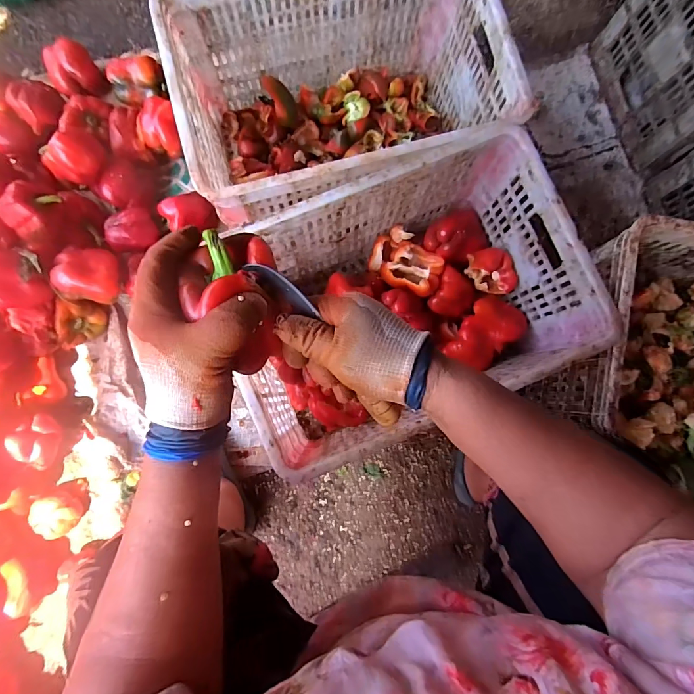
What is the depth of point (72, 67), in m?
0.779
